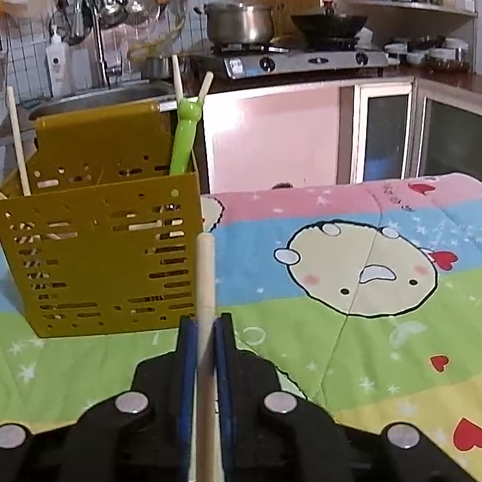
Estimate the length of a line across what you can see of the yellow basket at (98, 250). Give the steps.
Actual size ≈ 18.3 cm
Edges: (81, 111), (113, 332)
Apparent size = √((113 − 81)² + (332 − 111)²) = 223 px
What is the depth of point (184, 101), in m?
0.302
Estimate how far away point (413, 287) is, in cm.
31.0
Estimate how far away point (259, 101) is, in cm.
125.6
